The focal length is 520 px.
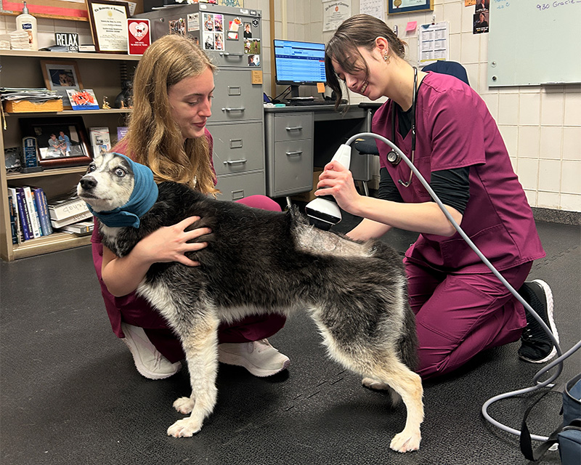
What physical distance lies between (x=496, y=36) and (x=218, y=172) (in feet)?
7.61

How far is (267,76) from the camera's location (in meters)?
4.91

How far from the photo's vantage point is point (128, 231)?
1.43 meters

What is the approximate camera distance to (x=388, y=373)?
52.2 inches

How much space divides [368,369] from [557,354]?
819 millimetres

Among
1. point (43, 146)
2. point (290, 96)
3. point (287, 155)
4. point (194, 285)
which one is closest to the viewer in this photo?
point (194, 285)

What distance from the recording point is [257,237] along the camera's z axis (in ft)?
4.60

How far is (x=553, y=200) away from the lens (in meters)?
3.84

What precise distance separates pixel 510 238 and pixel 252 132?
8.59 feet

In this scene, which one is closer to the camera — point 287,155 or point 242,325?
point 242,325

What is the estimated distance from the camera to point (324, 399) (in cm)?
161

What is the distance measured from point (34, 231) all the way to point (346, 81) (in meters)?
2.57

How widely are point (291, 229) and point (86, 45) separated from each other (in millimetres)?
3046

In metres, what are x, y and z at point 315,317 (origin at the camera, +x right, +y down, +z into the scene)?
(0.07, 0.23, 1.37)

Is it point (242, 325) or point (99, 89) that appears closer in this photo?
point (242, 325)

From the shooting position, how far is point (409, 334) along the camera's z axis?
139cm

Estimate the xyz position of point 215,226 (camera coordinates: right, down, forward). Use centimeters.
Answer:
(-21, -2, 144)

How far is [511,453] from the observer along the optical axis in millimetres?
1326

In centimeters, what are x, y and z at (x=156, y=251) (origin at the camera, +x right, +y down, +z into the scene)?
(-36, 5, 138)

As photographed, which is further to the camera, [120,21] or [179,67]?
[120,21]

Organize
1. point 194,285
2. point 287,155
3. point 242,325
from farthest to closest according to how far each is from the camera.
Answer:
point 287,155
point 242,325
point 194,285

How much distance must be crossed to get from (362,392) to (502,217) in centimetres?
72

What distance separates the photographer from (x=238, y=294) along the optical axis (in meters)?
1.43
